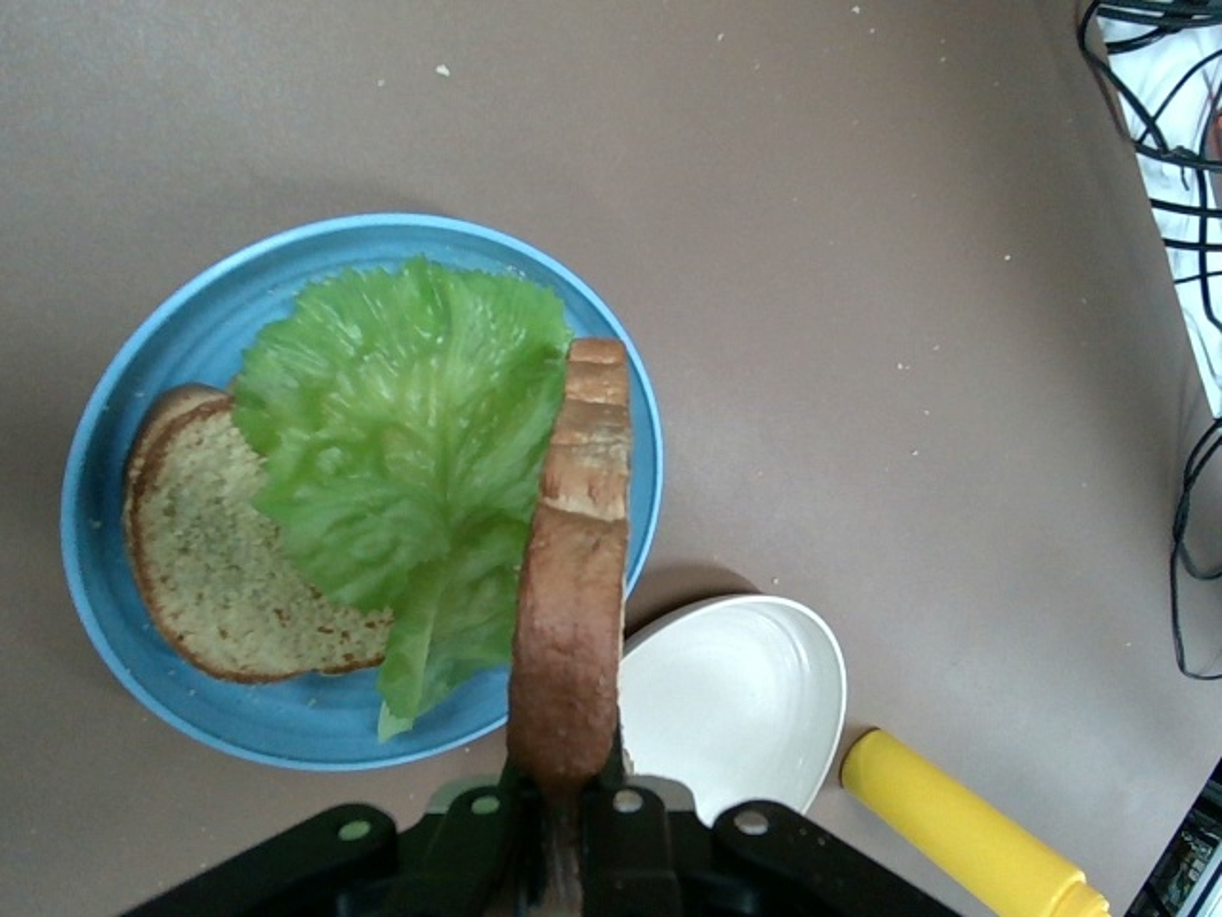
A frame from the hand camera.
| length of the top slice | 9 cm |
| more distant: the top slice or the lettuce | the lettuce |
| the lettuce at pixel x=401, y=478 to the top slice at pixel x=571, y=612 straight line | 9 cm |
